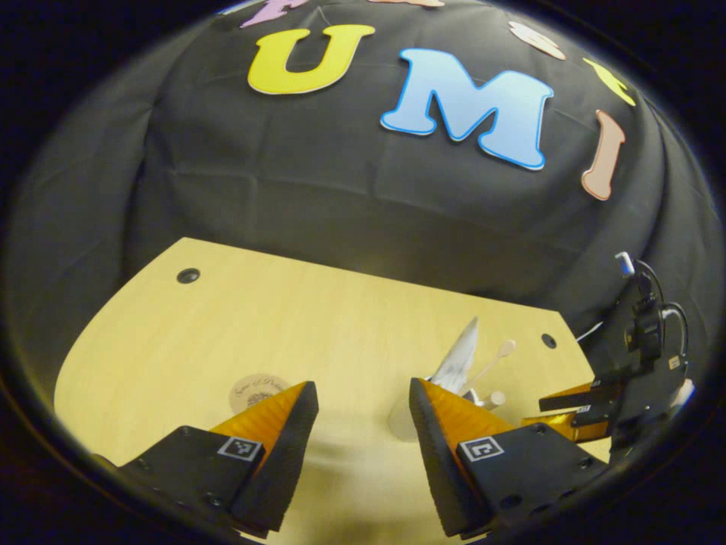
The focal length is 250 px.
Q1. What's the depth of the spot at pixel column 372, row 379 in this frame? [millimeters] Use a full sentence.
A1. The photo places the spot at pixel column 372, row 379 at a depth of 347 millimeters.

Q2. What's the depth of the spot at pixel column 200, row 281 in this frame? [millimeters] Use a full sentence.
A2. The photo places the spot at pixel column 200, row 281 at a depth of 438 millimeters.

Q3. What's the depth of the spot at pixel column 445, row 175 in this frame? [millimeters] Use a full sentence.
A3. The photo places the spot at pixel column 445, row 175 at a depth of 497 millimeters.

Q4. What's the depth of the spot at pixel column 553, row 324 in this frame? [millimeters] Use a full sentence.
A4. The photo places the spot at pixel column 553, row 324 at a depth of 552 millimeters.

Q5. What's the depth of the spot at pixel column 445, row 331 in this frame? [millimeters] Use a full sentence.
A5. The photo places the spot at pixel column 445, row 331 at a depth of 470 millimeters.

Q6. What's the depth of the spot at pixel column 388, row 390 in this frame? [millimeters] Use a full sentence.
A6. The photo places the spot at pixel column 388, row 390 at a depth of 334 millimeters.

